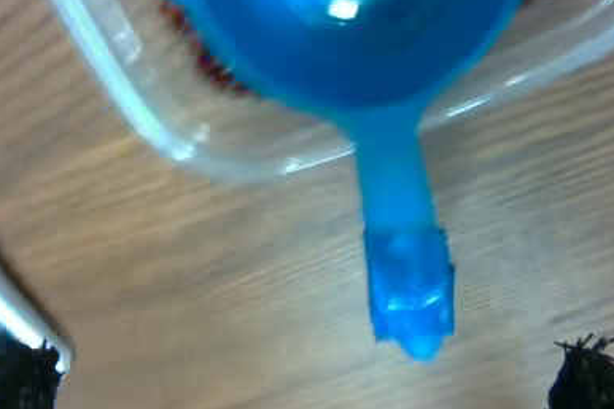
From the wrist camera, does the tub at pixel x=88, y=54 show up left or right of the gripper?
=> Left.
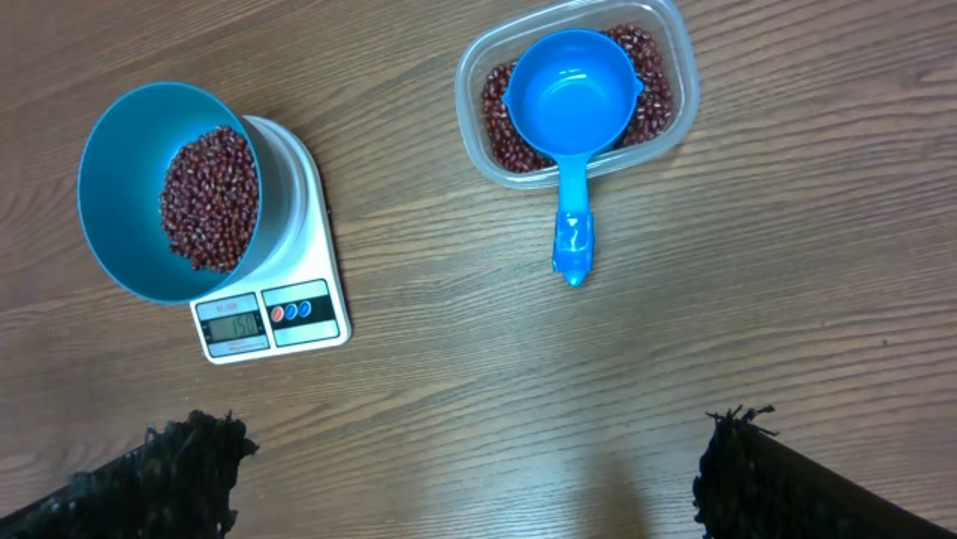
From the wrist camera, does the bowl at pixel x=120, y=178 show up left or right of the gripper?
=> Left.
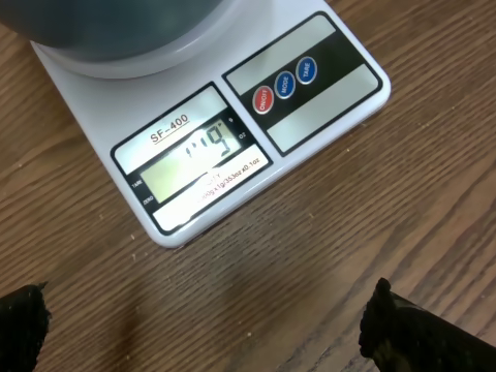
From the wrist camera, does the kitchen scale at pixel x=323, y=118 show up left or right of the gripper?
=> Right.
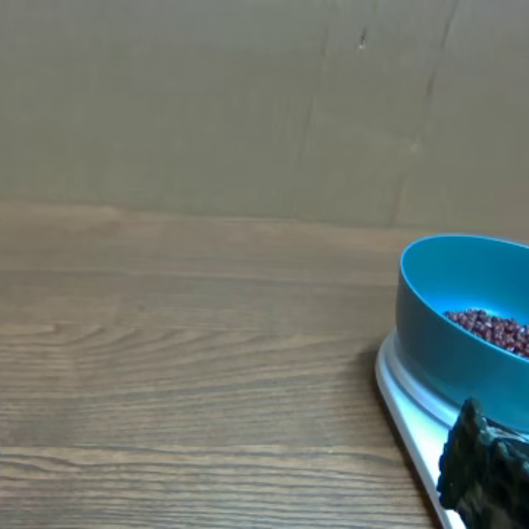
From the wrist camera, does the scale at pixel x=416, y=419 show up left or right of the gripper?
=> Right.
